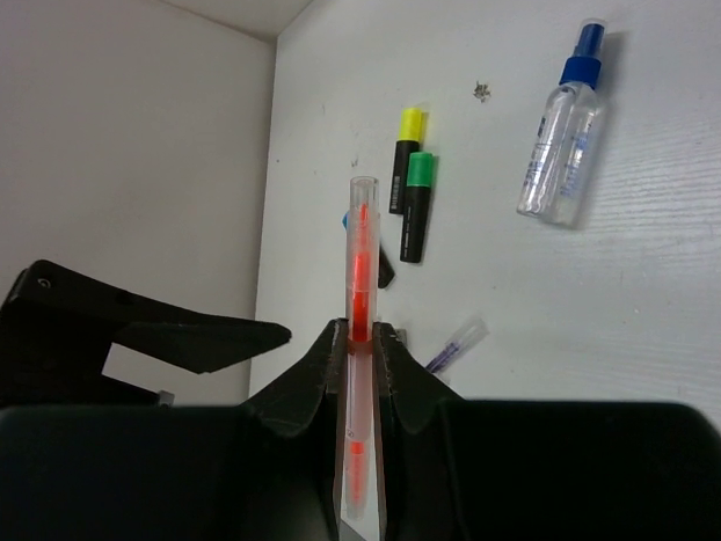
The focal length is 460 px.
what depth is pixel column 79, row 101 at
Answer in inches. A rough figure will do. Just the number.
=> 26
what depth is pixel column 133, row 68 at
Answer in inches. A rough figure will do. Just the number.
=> 27
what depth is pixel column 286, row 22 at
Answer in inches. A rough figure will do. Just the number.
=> 30
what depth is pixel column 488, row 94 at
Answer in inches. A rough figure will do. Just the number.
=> 15
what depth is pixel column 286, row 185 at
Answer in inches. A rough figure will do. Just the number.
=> 28
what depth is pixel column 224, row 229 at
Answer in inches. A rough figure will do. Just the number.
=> 31
